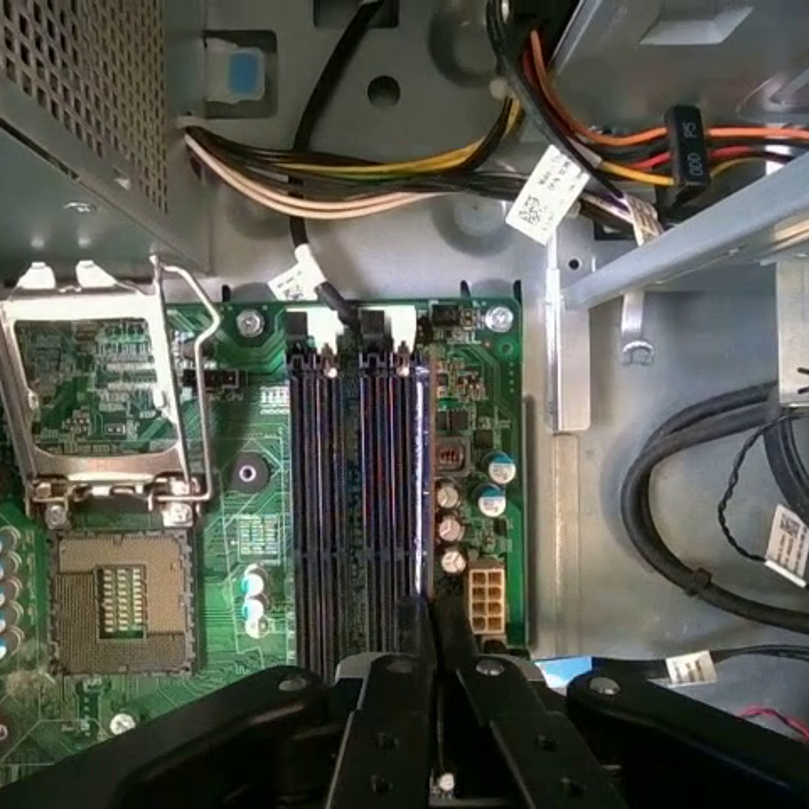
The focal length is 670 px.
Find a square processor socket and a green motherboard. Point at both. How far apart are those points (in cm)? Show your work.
Square processor socket: pixel (120, 585), depth ≈ 19.2 cm
Green motherboard: pixel (10, 641), depth ≈ 19.0 cm
Difference across the image ≈ 3.5 cm
Depth difference = 19.2 - 19.0 = 0.2 cm
Distance = sqrt(difference across the image^2 + depth difference^2) = sqrt(3.5^2 + 0.2^2) = 3.5 cm
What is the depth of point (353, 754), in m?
0.083
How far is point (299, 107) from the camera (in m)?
0.200
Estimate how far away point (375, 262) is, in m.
0.202
